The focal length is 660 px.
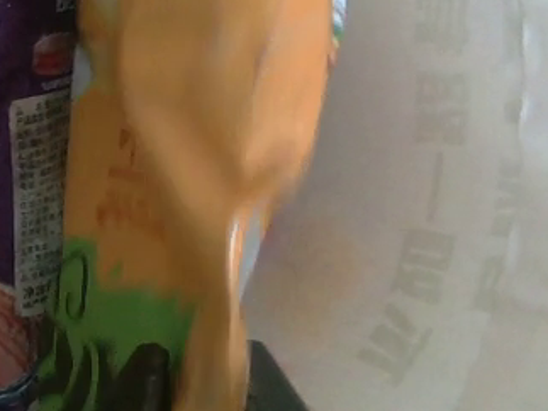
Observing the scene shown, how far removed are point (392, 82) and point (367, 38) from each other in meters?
0.016

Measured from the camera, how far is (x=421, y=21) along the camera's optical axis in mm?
185

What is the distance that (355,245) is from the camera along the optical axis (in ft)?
0.722

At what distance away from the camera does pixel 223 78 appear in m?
0.082

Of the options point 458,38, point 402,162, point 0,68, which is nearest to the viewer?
point 0,68

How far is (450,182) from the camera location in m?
0.194

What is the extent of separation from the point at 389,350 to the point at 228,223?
0.432 ft

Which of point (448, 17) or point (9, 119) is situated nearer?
point (9, 119)

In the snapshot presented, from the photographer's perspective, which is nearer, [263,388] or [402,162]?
[263,388]

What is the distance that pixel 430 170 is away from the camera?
198 millimetres

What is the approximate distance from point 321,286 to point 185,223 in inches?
5.79

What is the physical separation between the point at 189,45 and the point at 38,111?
79 mm

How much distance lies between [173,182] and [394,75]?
131 millimetres

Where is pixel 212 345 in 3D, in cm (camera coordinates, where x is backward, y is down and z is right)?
(-8.0, 1.6, -0.7)

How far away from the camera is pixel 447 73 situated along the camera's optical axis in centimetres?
18.6

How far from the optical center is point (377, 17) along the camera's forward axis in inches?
7.76

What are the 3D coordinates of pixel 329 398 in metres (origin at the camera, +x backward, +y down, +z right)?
(-0.207, 0.057, 0.016)

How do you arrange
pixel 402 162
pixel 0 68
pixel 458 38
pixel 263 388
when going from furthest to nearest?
pixel 402 162, pixel 458 38, pixel 0 68, pixel 263 388

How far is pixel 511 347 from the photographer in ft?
0.579

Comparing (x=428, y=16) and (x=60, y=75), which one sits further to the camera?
(x=428, y=16)

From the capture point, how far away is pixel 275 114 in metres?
0.086

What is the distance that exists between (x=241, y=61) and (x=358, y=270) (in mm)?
144

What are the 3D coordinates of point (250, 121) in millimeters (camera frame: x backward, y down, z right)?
(-82, -10, -3)
